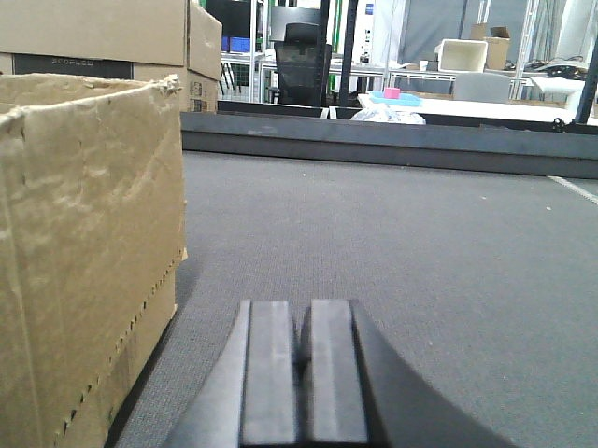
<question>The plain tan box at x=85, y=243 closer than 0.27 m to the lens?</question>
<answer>yes</answer>
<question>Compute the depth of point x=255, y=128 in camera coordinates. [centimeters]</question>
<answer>roughly 102.4 cm</answer>
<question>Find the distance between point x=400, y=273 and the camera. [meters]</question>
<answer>roughly 0.512 m</answer>
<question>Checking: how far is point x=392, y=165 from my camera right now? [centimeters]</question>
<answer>roughly 97.9 cm</answer>
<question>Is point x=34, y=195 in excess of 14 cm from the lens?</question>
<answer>yes</answer>
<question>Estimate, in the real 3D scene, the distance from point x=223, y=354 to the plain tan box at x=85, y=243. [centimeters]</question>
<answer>roughly 13.6 cm</answer>
